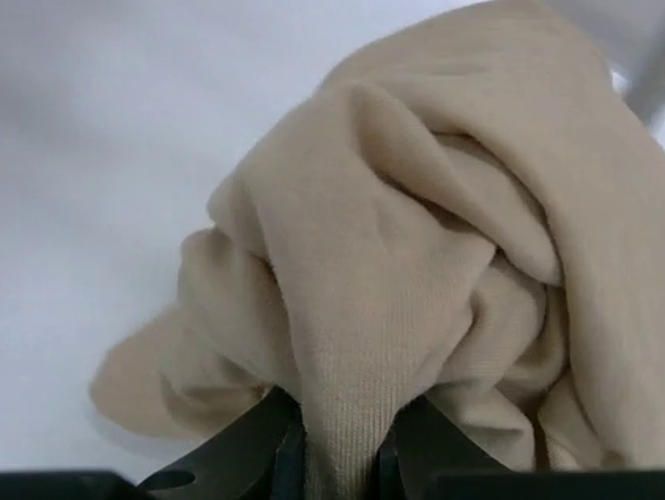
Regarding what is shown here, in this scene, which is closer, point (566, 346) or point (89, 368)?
point (566, 346)

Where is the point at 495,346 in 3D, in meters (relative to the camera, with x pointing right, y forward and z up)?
(0.031, 0.118, -0.019)

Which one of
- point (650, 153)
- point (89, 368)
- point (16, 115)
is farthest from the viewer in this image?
point (16, 115)

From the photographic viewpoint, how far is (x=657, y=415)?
0.126 m

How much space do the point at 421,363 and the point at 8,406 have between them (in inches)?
14.30

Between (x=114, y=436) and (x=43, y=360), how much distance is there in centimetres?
6.8

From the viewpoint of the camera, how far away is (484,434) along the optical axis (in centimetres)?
12.9

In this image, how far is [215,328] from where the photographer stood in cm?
12.9

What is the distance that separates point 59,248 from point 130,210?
5.3 cm

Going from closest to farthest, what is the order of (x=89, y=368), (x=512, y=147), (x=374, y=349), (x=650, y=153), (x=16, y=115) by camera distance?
(x=374, y=349) < (x=512, y=147) < (x=650, y=153) < (x=89, y=368) < (x=16, y=115)

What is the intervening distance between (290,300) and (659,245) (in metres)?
0.088

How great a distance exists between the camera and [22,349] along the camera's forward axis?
0.404m

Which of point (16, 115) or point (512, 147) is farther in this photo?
point (16, 115)

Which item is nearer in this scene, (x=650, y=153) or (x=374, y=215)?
(x=374, y=215)

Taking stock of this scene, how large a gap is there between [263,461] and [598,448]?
0.085 m

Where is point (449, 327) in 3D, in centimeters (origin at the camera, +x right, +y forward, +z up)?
(2.0, 10.5, -1.3)

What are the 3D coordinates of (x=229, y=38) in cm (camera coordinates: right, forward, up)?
(-8.6, 53.7, 17.7)

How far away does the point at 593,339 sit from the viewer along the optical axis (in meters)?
0.121

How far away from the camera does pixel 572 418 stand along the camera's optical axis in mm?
131

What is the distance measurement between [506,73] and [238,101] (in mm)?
396

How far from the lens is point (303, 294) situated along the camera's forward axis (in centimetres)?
10.1

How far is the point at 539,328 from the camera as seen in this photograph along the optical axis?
0.127 meters

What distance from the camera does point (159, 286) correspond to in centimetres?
43.0
